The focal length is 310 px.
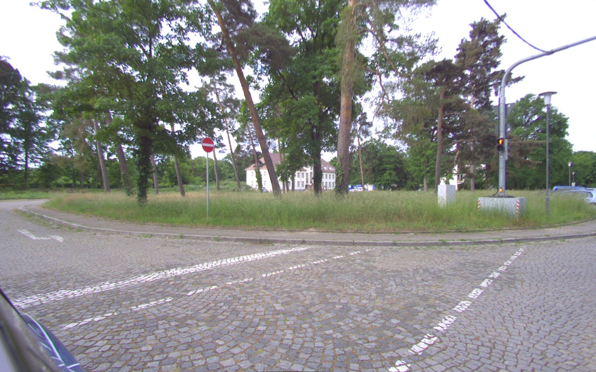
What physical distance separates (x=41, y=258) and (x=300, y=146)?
19.6 m

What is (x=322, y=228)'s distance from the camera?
10297 mm

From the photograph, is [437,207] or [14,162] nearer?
[437,207]

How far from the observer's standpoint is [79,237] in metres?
10.0

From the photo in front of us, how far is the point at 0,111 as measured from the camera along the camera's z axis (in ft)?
204

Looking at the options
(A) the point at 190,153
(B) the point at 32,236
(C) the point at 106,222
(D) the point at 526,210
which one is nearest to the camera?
(B) the point at 32,236

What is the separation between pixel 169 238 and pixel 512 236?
11.0 metres

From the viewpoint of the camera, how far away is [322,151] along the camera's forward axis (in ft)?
71.4

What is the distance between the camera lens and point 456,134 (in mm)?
29069

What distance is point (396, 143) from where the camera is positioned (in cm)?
1380

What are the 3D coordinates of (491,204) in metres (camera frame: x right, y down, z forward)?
(7.75, 0.74, 12.11)

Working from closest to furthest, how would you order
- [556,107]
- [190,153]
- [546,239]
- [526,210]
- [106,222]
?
[546,239]
[526,210]
[106,222]
[190,153]
[556,107]

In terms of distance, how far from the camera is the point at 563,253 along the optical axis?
7293mm

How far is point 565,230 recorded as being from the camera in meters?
11.2

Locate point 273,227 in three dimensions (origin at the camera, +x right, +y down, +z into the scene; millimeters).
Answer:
(-685, 1415, 10706)

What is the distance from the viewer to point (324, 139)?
87.6 feet

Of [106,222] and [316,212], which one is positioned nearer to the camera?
[316,212]

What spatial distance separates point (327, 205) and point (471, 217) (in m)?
5.25

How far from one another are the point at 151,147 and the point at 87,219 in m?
4.49

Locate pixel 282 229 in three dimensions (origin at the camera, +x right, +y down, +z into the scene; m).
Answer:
(-0.36, 1.48, 10.50)

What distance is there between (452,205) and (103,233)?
13435 millimetres

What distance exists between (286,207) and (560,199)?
493 inches

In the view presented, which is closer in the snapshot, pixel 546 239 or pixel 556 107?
pixel 546 239
